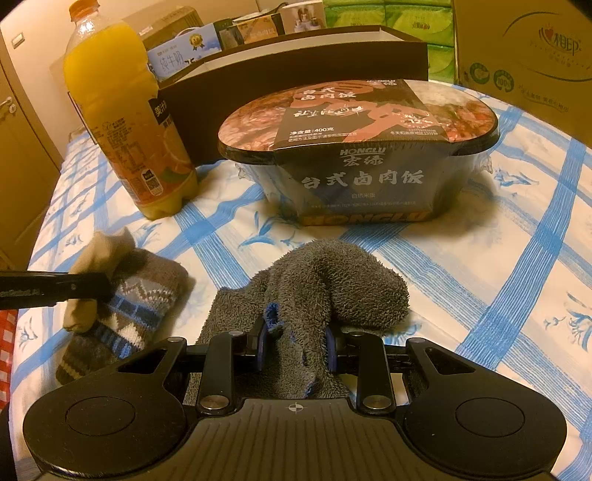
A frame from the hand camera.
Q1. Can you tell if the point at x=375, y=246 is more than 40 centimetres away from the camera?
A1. No.

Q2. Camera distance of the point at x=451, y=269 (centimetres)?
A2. Approximately 17.1 centimetres.

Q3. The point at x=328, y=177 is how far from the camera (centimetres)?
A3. Approximately 16.9 centimetres.

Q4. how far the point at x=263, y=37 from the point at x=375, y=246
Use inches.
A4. Approximately 28.3 inches.

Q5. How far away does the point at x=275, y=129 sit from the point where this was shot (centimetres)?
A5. Approximately 16.5 centimetres.

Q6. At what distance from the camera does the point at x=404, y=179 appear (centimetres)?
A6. Approximately 16.3 centimetres.

